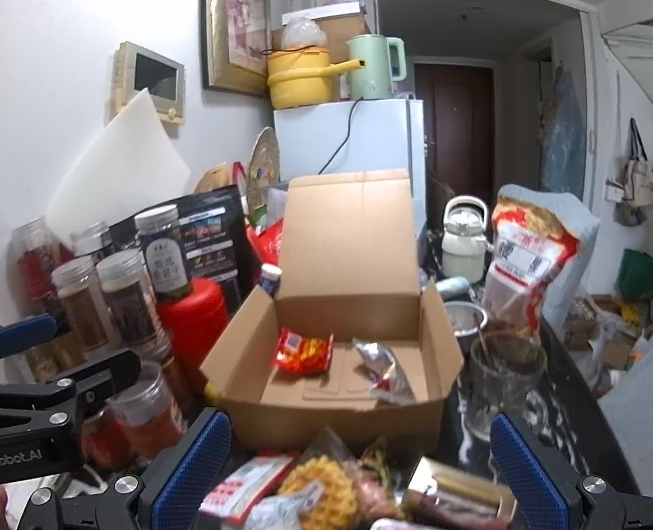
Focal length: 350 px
Along the viewing direction, how far away is pixel x=518, y=106?
285.1 cm

Along the viewing direction, how far away is pixel x=614, y=208?
152.1 cm

Along the viewing direction, how far away is pixel x=106, y=259?
36.0 cm

Along the viewing direction, how far away is pixel x=606, y=410?
51.8 cm

Along the viewing direction, how far away is pixel x=259, y=424?
34.1 cm

